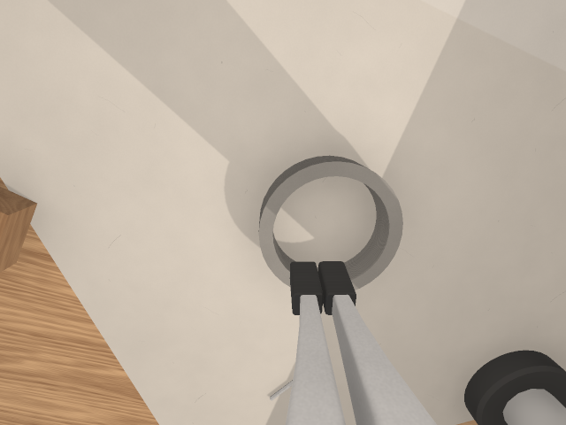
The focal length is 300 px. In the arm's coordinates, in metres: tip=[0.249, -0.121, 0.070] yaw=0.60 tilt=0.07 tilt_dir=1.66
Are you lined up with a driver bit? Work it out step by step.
Driver bit: pixel (281, 390)
Going straight down, the gripper lands at: (295, 206)
Gap right in the image: about -0.011 m
Gap up in the image: about -0.170 m
Image right, in the arm's axes = (cos(yaw), sin(yaw)) = (cos(0.60), sin(0.60)) = (0.825, 0.565)
Image up, in the arm's axes = (-sin(yaw), cos(yaw)) = (-0.565, 0.825)
Move = gap right * image right + gap up * image up = -0.011 * (0.825, 0.565) + (-0.170) * (-0.565, 0.825) = (0.087, -0.146) m
Target = tip + move = (0.249, -0.121) + (0.087, -0.146) = (0.336, -0.267) m
Distance to move = sqrt(0.087^2 + (-0.146)^2) = 0.170 m
Lined up (within 0.02 m)? 0.170 >= 0.02, so no
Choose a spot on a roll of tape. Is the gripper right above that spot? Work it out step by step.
Roll of tape: pixel (379, 237)
Going straight down, the gripper lands at: (295, 206)
Gap right in the image: about 0.058 m
Gap up in the image: about -0.020 m
Image right, in the arm's axes = (cos(yaw), sin(yaw)) = (cos(0.60), sin(0.60)) = (0.825, 0.565)
Image up, in the arm's axes = (-sin(yaw), cos(yaw)) = (-0.565, 0.825)
Move = gap right * image right + gap up * image up = 0.058 * (0.825, 0.565) + (-0.020) * (-0.565, 0.825) = (0.059, 0.016) m
Target = tip + move = (0.249, -0.121) + (0.059, 0.016) = (0.308, -0.105) m
Distance to move = sqrt(0.059^2 + 0.016^2) = 0.061 m
Lined up (within 0.02 m)? 0.061 >= 0.02, so no
